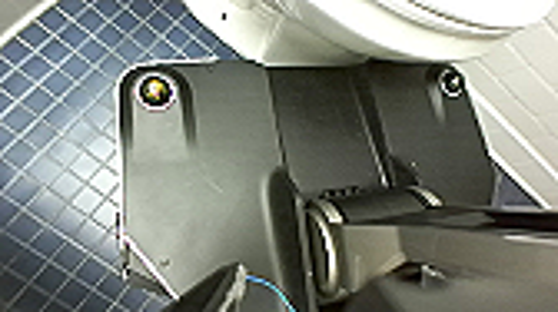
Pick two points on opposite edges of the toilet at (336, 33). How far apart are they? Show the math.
Real span ≈ 59.1 cm
Edges: (217, 33), (509, 33)
Span in pixels = 509 − 217 = 292 px
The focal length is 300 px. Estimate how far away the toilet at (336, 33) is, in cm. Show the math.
Distance = focal length × real span ÷ span in pixels = 300 × 59.1 ÷ 292 = 60.7 cm
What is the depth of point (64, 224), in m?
0.616
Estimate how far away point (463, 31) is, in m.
0.387
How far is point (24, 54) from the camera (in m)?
0.637
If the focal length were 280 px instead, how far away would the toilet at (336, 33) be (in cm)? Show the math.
Distance = focal length × real span ÷ span in pixels = 280 × 59.1 ÷ 292 = 56.7 cm
